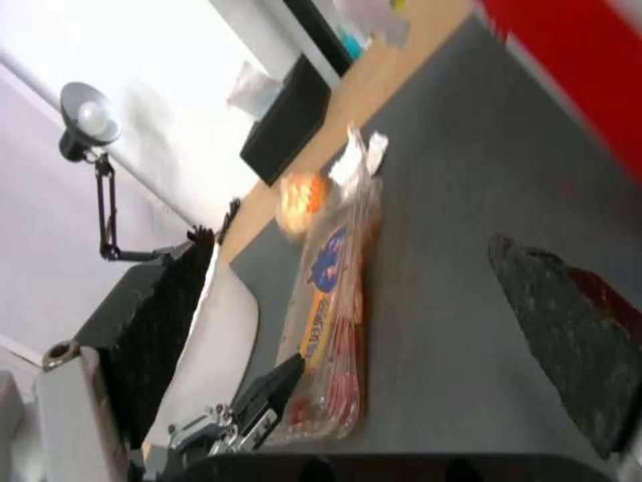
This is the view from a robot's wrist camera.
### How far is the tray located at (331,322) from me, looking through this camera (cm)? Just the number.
29.5

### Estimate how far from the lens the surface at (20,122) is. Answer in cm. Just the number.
95.5

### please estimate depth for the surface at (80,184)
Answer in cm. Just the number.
104.2

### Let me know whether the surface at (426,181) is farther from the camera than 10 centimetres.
yes

